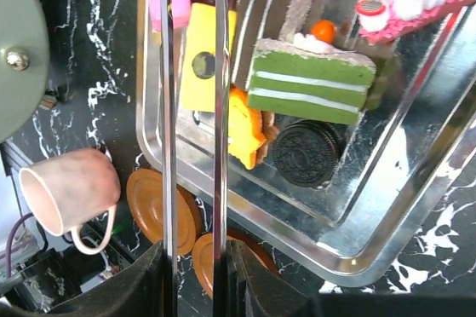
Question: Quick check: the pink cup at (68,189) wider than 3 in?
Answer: yes

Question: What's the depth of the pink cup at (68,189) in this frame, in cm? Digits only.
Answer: 36.9

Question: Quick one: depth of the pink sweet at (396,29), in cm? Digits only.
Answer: 15.2

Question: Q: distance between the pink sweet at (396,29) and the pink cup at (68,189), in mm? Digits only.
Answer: 333

